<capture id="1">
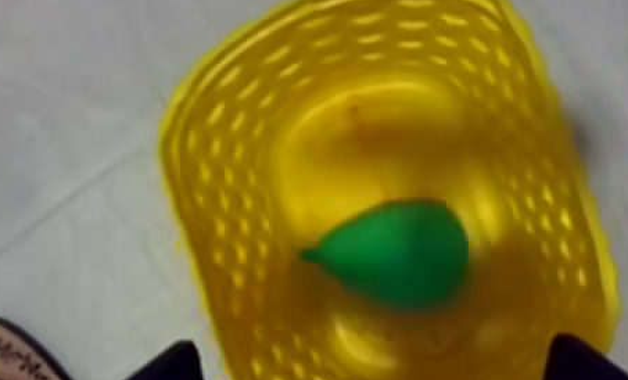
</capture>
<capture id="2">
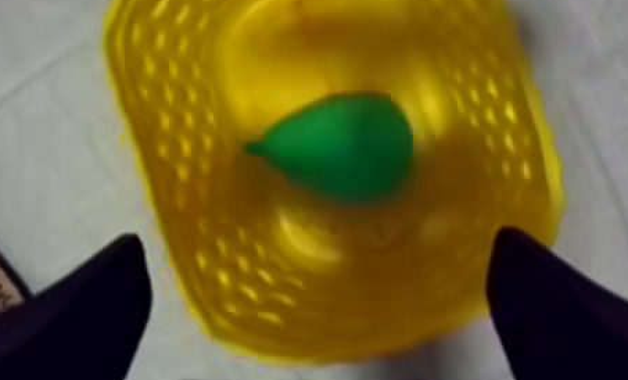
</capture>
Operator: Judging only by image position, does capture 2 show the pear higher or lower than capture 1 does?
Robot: Higher
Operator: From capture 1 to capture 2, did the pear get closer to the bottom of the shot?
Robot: No
